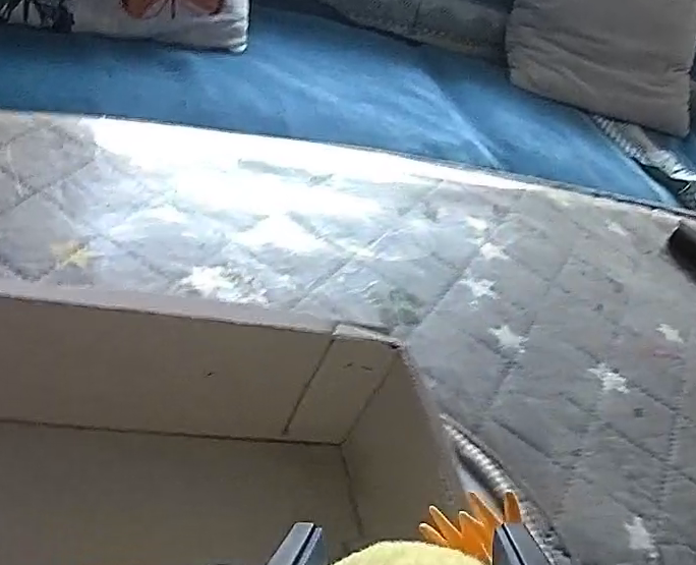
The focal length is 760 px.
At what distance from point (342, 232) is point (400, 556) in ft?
1.111

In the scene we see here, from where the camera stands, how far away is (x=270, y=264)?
424 mm

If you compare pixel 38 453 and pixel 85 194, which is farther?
pixel 85 194

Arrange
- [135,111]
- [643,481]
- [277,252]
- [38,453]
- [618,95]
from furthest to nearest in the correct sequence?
1. [618,95]
2. [135,111]
3. [277,252]
4. [643,481]
5. [38,453]

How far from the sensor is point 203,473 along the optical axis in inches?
11.75

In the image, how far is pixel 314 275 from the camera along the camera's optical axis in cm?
42.9

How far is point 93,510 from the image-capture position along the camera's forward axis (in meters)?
0.268

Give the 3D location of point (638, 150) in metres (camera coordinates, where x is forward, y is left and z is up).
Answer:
(1.792, -0.723, 0.346)

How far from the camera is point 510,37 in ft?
6.133

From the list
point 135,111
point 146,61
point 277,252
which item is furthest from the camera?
point 146,61

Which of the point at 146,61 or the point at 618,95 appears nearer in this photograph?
the point at 146,61

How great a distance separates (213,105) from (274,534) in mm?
1048

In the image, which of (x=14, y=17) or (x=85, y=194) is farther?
(x=14, y=17)

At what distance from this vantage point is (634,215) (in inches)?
25.69

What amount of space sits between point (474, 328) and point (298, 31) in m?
1.320

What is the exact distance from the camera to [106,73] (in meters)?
1.211

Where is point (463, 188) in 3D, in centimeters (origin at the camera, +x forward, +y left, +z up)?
(57.0, -8.7, 7.2)

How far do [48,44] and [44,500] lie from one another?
46.03 inches

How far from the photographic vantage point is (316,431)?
0.324 m

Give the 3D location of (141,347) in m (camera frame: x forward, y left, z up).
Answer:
(0.274, 0.077, -0.023)

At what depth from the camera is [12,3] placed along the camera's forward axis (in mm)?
1239

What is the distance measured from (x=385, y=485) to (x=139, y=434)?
0.339 ft

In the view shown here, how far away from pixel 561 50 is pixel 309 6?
26.49 inches
